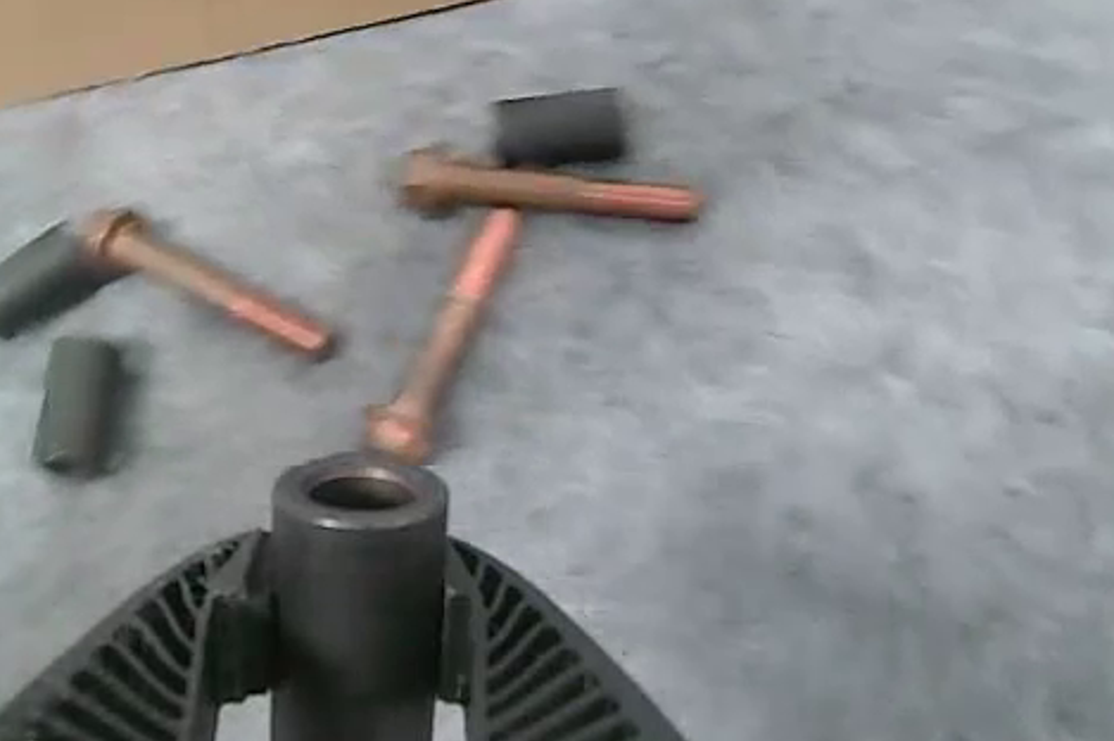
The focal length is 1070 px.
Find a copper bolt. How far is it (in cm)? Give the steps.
Pixel: (438, 181)
Opposite edges: (404, 182), (689, 188)
Span in the image = √((689 - 404)² + (188 - 182)²) = 285 px
True span ≈ 7.2 cm
Depth = focal length × true span / span in the image = 1070 × 7.2 / 285 = 27.0 cm
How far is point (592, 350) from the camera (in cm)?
26.2
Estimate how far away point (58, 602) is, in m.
0.258
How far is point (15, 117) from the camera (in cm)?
32.8
